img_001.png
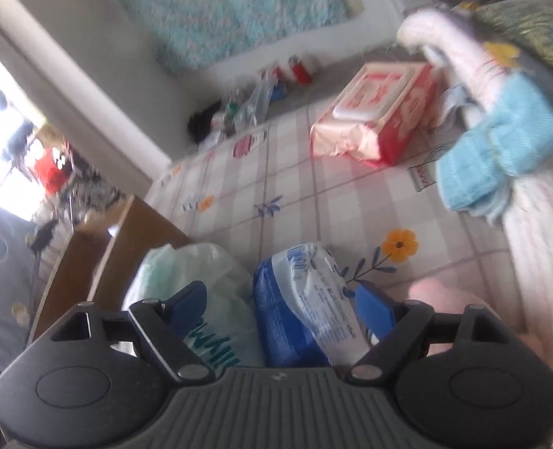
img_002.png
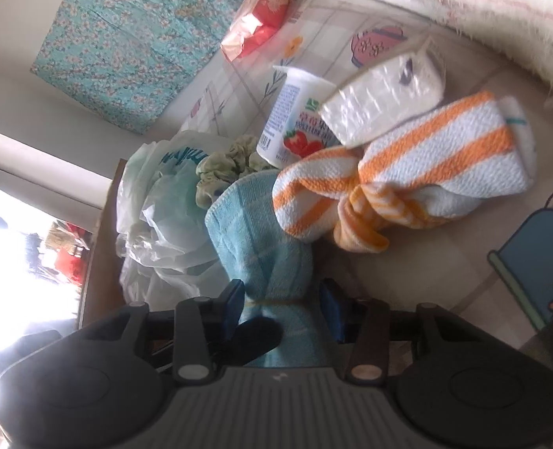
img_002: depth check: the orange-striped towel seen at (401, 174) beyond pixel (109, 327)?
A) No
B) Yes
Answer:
B)
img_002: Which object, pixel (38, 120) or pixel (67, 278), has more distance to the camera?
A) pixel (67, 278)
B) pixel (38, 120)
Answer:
A)
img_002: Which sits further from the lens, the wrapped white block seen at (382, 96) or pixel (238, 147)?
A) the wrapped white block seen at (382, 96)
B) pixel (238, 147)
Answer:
B)
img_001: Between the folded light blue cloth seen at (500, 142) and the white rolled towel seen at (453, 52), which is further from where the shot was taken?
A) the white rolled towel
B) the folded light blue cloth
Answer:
A)
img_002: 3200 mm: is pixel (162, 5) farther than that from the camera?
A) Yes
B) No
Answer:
B)
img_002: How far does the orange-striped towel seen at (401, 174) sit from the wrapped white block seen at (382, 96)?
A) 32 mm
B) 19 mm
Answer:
A)
